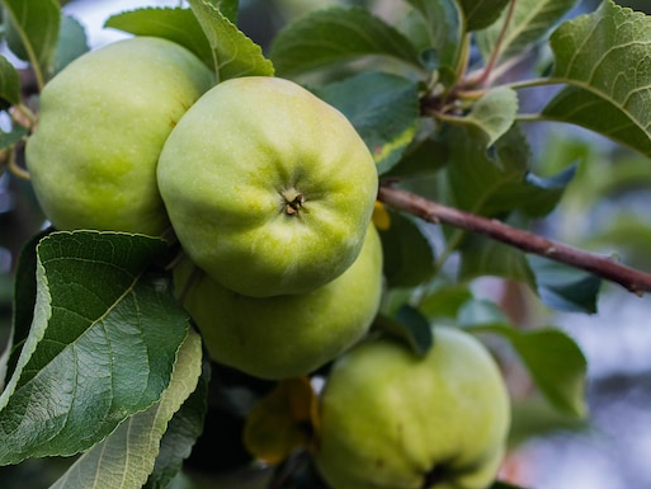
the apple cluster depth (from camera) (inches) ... 16
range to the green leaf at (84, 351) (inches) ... 16
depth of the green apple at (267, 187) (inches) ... 16
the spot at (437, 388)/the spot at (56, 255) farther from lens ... spot at (437, 388)
